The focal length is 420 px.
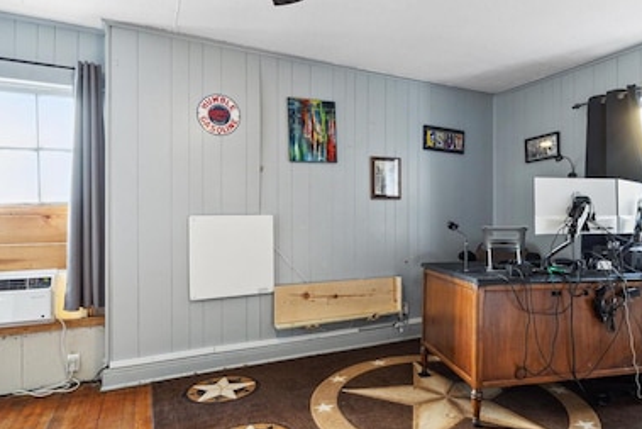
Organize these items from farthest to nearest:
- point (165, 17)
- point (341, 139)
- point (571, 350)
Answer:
1. point (341, 139)
2. point (165, 17)
3. point (571, 350)

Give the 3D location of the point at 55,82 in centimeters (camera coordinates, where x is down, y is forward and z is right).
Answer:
(-90, 321, -178)

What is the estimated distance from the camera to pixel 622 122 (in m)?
3.05

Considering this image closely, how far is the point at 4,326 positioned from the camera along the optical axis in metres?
3.03

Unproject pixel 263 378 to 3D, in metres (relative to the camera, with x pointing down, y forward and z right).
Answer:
(1.19, 3.12, -0.39)

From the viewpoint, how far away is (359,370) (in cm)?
318

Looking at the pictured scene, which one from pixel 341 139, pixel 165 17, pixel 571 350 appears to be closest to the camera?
pixel 571 350

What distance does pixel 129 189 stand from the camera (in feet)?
10.6

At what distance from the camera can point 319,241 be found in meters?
3.75

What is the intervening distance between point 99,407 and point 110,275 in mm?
857

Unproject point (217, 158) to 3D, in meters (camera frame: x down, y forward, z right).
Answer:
(-0.43, 3.45, -0.77)

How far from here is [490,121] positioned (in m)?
4.47

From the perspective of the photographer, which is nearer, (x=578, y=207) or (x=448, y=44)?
(x=578, y=207)

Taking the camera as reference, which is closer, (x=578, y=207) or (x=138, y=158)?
(x=578, y=207)

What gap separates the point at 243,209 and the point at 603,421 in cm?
285

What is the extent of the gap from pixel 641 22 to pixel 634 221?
1.39 m

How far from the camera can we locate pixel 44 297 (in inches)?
121

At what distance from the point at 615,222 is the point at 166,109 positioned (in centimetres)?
318

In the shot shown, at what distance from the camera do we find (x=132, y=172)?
10.6ft

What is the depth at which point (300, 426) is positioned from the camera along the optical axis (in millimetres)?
2364

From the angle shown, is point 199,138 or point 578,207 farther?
point 199,138

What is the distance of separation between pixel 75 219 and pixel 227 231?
3.24 ft

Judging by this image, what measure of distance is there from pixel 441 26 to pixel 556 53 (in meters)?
1.13
